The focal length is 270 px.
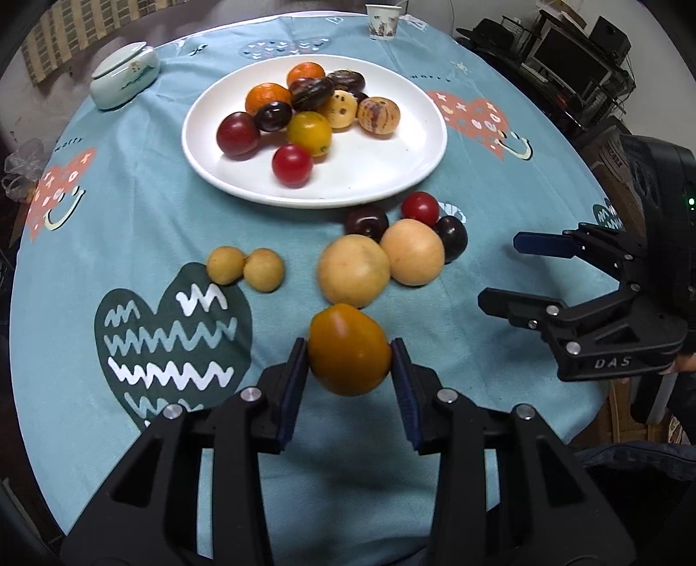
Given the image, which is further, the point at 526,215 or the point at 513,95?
the point at 513,95

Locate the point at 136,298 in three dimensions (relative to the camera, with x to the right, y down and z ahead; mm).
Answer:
(-158, 17, 153)

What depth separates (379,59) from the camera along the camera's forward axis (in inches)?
12.95

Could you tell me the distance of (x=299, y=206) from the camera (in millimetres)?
166

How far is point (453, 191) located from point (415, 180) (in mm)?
70

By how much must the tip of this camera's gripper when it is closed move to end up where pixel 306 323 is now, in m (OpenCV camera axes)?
(-0.026, -0.005, 0.037)

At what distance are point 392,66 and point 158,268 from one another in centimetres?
42.0

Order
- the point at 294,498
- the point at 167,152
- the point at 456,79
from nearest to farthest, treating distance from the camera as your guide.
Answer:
the point at 294,498, the point at 167,152, the point at 456,79

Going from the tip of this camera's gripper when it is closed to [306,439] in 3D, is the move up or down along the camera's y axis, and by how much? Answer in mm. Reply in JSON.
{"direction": "down", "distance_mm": 65}

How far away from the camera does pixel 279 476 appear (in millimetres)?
127

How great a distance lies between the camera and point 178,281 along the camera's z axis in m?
0.163

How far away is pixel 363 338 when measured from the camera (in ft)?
0.347

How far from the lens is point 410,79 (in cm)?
31.1

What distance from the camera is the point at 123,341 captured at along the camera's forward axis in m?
0.141

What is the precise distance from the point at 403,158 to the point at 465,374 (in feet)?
0.626

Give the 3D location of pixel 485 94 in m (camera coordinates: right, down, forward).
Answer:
(0.227, -0.302, 0.325)

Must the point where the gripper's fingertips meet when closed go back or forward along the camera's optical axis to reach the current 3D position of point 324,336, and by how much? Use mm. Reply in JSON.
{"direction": "back", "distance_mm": 23}

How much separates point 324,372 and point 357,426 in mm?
68

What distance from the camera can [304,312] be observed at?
17.0 cm

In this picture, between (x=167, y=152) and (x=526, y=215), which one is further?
(x=526, y=215)

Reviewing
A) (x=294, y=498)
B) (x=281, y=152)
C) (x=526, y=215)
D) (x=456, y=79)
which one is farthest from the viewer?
(x=456, y=79)

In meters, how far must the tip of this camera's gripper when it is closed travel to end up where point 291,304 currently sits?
0.057

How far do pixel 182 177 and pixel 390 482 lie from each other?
11.44 inches

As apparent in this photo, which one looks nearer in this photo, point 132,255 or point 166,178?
point 132,255

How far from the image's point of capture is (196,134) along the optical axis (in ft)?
0.629

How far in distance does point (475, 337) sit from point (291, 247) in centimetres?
14.9

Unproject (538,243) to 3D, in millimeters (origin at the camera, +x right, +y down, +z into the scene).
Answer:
(151, -26, 173)
